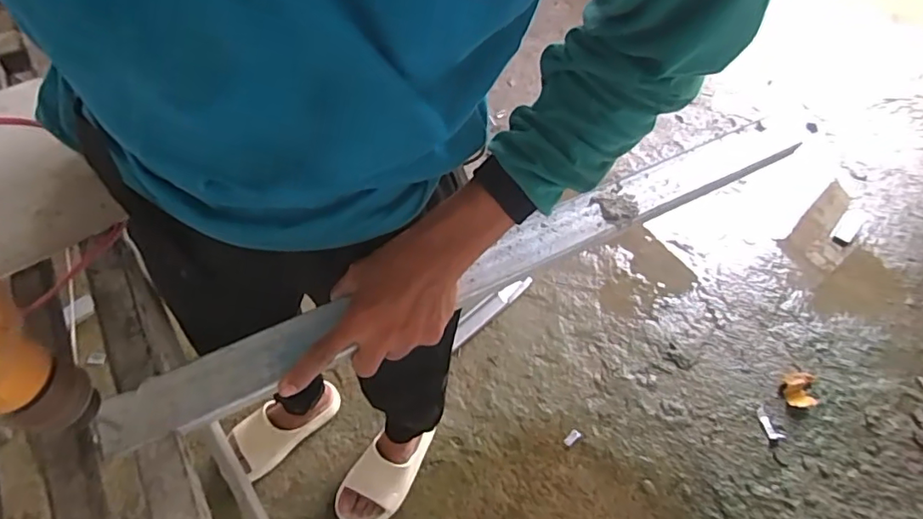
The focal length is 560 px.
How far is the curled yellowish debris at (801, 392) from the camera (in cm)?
125.6
